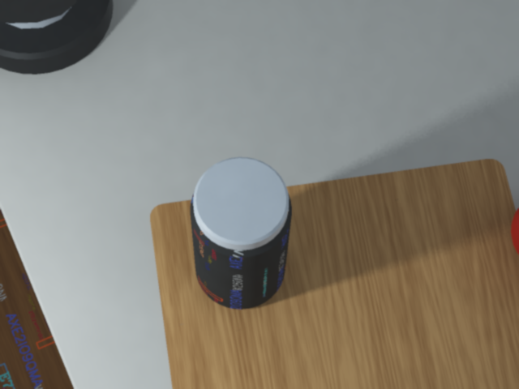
Q: How much further away from here is the point at 255,146 than the jar located at 240,232? In cm, please.
A: ~19.7 cm.
Q: Can you tell if the point at 218,28 is more than 50 cm away from the camera? (Y/N)
A: Y.
Q: Let me know whether the point at 284,240 is farther from the camera than 67 cm. (Y/N)
A: Y.
Q: What depth would a depth sensor at the camera report for the point at 262,11? In cm, please.
A: ~109.9 cm.
Q: How far apart are the point at 255,146 and the jar located at 240,232 in real space, point to point? In cm, please.
A: ~20.9 cm.
Q: What distance is the point at 276,181 from the camera at? In cm, please.
A: ~86.3 cm.
Q: Q: distance between the point at 262,11 and the point at 360,297? In cm, please.
A: ~29.3 cm.
Q: What is the distance between the camera and the point at 51,54? In cm, please.
A: ~104.0 cm.
